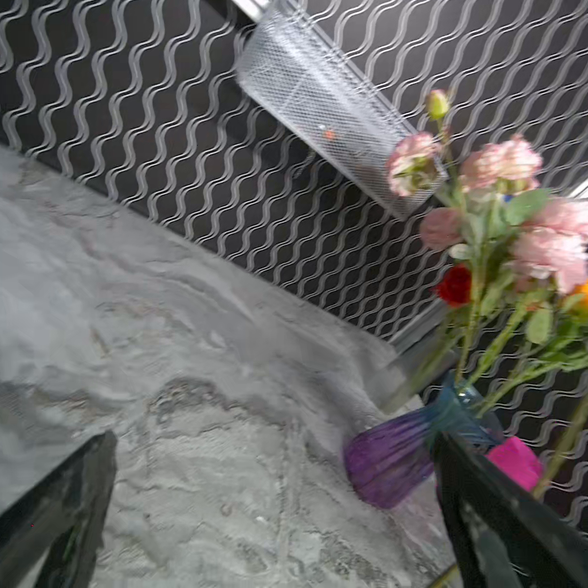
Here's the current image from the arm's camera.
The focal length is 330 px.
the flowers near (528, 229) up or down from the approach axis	Down.
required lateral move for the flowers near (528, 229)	Right.
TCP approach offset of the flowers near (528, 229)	31.1 centimetres.
